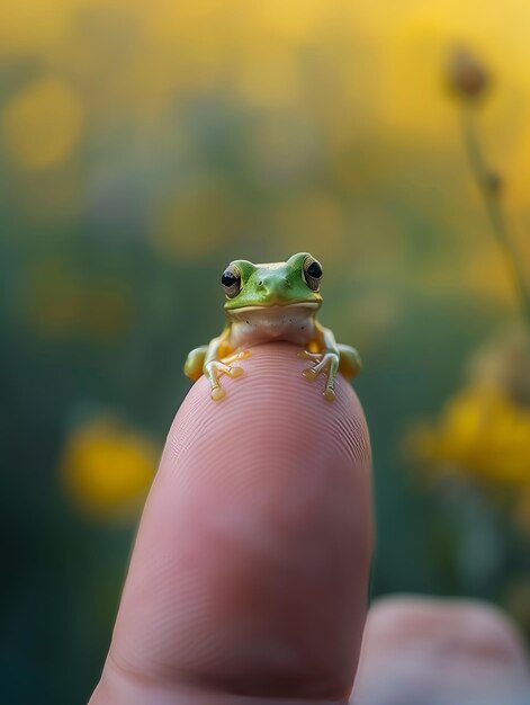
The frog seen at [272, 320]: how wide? Around 1.4cm, I'd say.
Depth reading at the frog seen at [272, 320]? Somewhere near 9.8cm.
